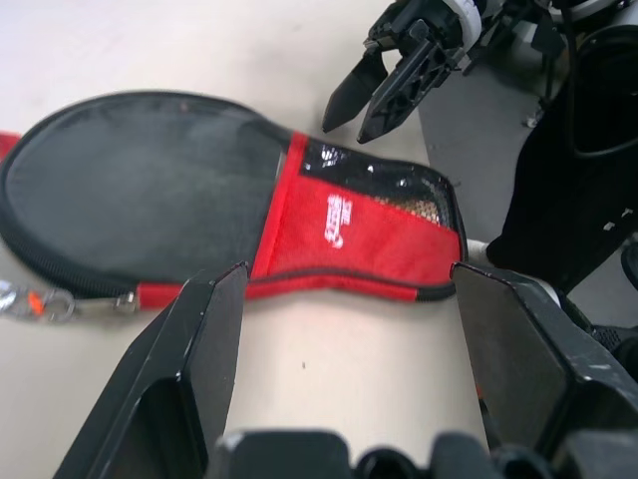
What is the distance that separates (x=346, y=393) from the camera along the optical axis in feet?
0.569

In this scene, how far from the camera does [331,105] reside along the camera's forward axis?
1.017 feet

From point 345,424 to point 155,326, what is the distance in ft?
0.396

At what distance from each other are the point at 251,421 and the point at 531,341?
0.411 ft

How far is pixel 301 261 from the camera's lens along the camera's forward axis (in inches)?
8.31

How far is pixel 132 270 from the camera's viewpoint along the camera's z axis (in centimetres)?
18.9

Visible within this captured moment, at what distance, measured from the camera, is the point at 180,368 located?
0.060 m

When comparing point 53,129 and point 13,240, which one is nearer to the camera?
point 13,240

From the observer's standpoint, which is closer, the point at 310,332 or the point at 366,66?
the point at 310,332

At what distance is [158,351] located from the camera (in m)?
0.063

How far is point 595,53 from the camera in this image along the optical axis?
0.269m

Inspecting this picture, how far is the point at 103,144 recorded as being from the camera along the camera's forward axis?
0.243 metres

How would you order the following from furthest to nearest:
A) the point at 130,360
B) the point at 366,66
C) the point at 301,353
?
the point at 366,66 > the point at 301,353 > the point at 130,360

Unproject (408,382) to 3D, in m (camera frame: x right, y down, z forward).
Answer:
(0.041, 0.066, 0.182)

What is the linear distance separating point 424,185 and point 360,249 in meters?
0.086

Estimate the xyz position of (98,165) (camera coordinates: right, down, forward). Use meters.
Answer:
(-0.132, -0.045, 0.231)

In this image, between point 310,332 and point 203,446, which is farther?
point 310,332

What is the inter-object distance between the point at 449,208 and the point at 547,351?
216 millimetres

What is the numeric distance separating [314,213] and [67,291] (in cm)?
13.3

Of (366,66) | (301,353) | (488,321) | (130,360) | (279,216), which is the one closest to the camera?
(130,360)

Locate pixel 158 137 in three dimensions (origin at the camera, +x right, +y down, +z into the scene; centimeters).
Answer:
(-10.7, -6.9, 25.8)

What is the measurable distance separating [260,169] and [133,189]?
78 millimetres

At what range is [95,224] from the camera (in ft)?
0.667
